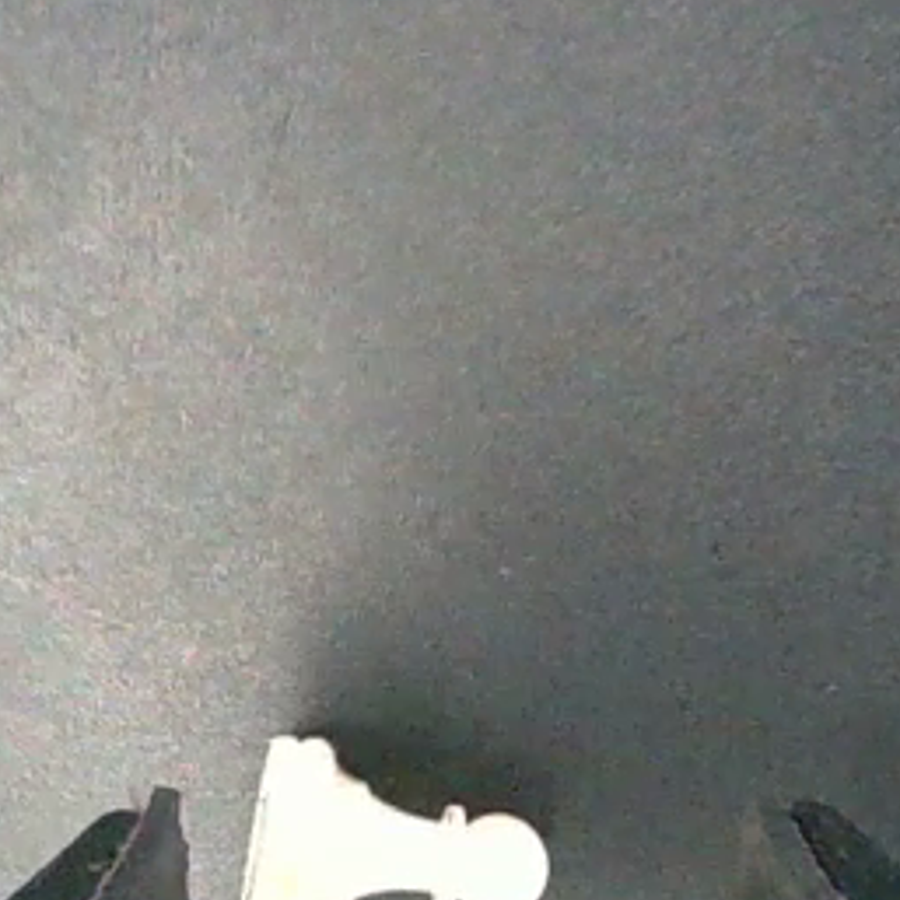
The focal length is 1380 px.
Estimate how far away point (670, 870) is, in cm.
11.4
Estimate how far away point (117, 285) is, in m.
0.116
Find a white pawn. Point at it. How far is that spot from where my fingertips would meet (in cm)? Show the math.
Where the fingertips would meet: at (463, 880), depth ~ 9.6 cm
White pawn: at (334, 845), depth ~ 11.6 cm
Ahead = object depth - fingertip depth = 11.6 - 9.6 = 2.0 cm
Right of the fingertips ~ -1.0 cm
Down from the fingertips ~ 0.4 cm
Straight-line distance = sqrt(ahead**2 + right**2 + down**2) = sqrt(2.0**2 + (-1.0)**2 + 0.4**2) = 2.3 cm
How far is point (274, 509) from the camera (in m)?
0.116
